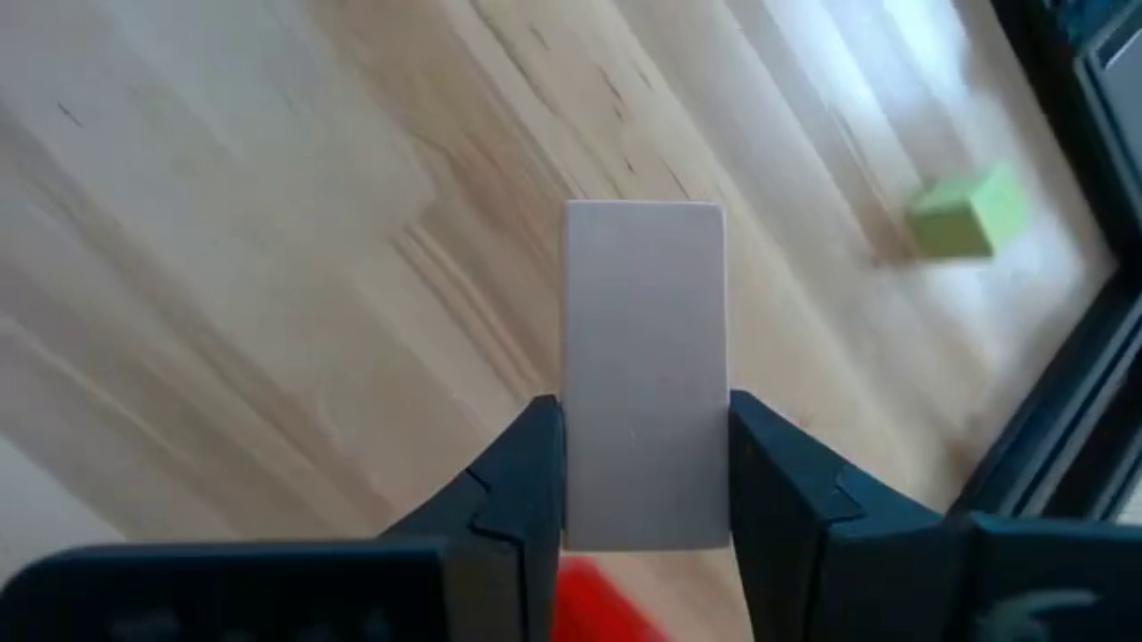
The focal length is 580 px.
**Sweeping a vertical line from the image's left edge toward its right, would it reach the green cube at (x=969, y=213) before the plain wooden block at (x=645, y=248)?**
No

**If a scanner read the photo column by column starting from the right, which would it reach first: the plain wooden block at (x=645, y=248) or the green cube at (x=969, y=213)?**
The green cube

